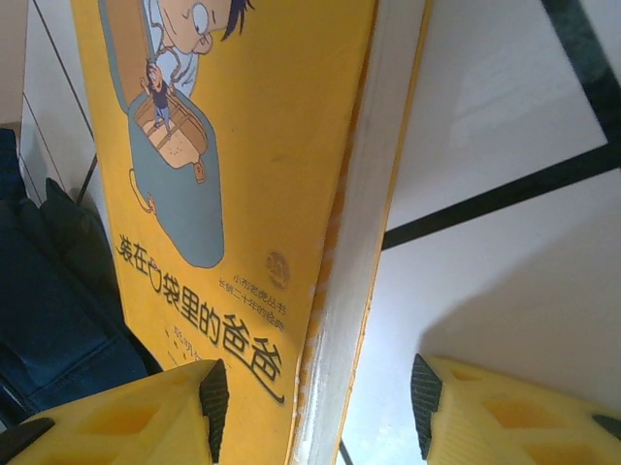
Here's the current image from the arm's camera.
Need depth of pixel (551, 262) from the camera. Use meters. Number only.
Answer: 0.066
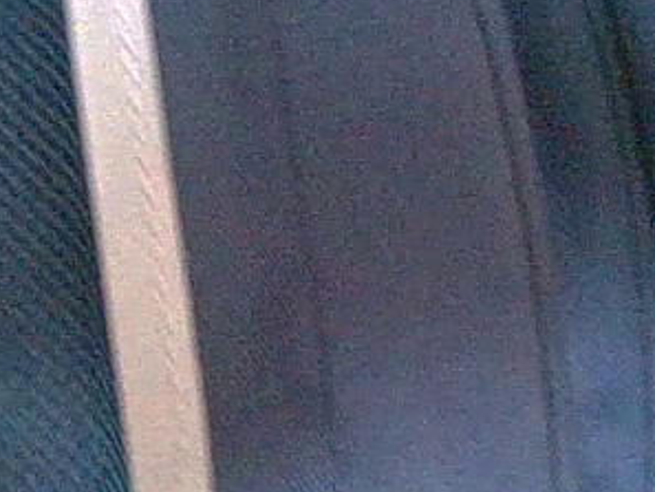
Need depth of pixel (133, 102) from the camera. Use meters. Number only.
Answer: 0.115
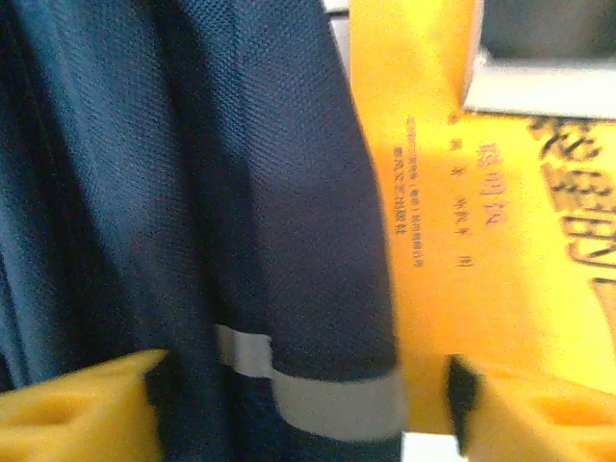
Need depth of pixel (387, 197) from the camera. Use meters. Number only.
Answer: 0.112
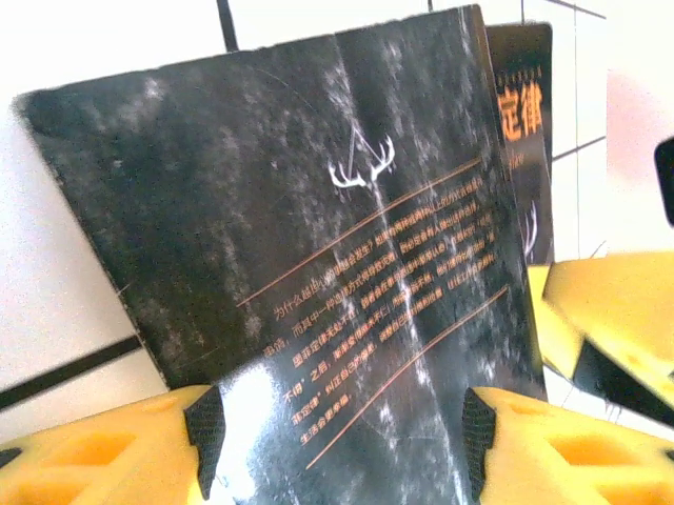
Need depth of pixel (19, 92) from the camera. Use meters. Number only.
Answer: 0.076
